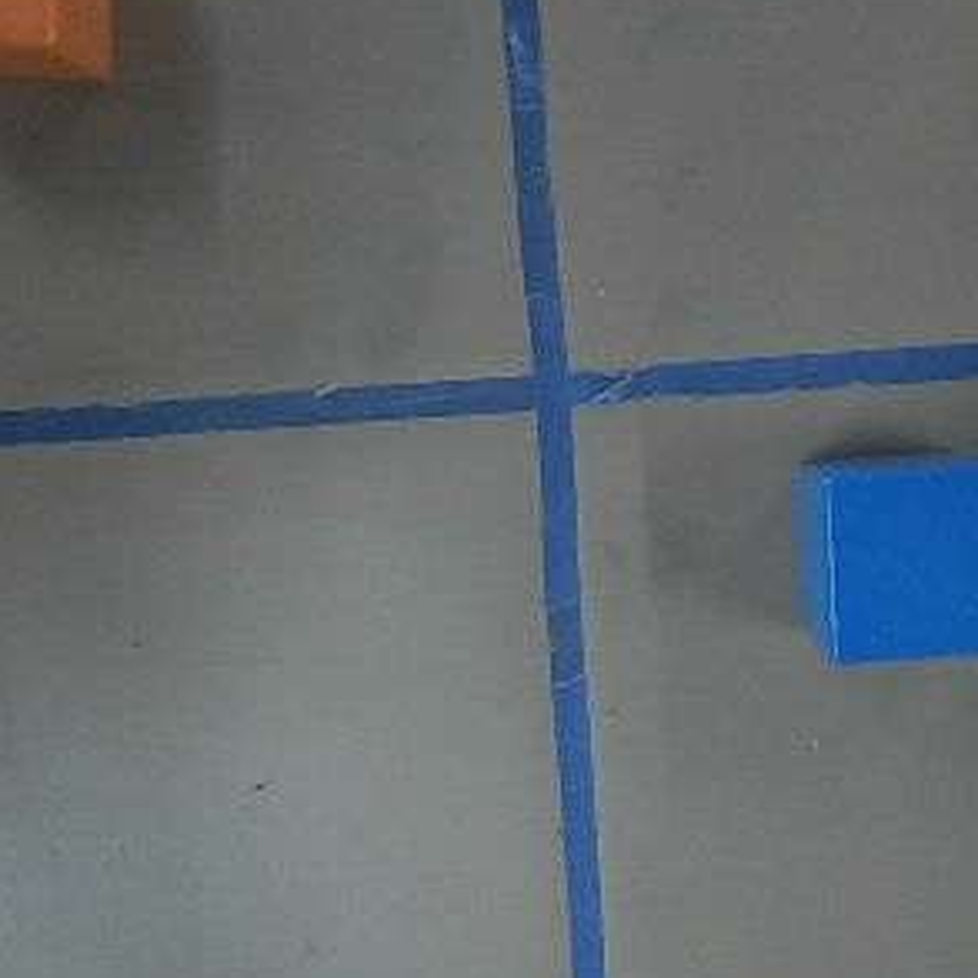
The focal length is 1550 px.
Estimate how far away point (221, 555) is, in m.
0.445
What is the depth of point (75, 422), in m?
0.438
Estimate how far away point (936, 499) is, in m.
0.395
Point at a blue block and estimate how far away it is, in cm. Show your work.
Position in the image: (906, 539)
Opposite edges: (905, 459), (913, 659)
Span in pixels = √((913 - 905)² + (659 - 459)²) = 200 px
Physical span ≈ 5.2 cm
Distance = focal length × physical span / span in pixels = 1550 × 5.2 / 200 = 40.3 cm
